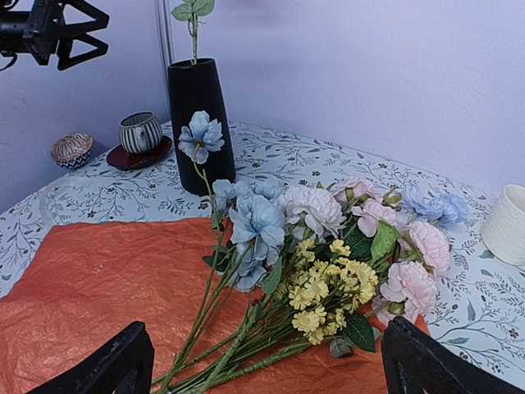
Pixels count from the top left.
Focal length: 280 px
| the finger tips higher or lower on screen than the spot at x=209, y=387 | Higher |
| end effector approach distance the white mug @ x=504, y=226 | 7.1 inches |
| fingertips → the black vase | 13.8 inches |
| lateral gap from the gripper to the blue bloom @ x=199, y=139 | Left by 3.4 inches |
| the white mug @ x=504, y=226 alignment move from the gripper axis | Right by 13.3 inches, down by 2.9 inches |
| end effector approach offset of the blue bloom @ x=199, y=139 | 12.0 inches |
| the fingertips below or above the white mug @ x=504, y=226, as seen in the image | Below |
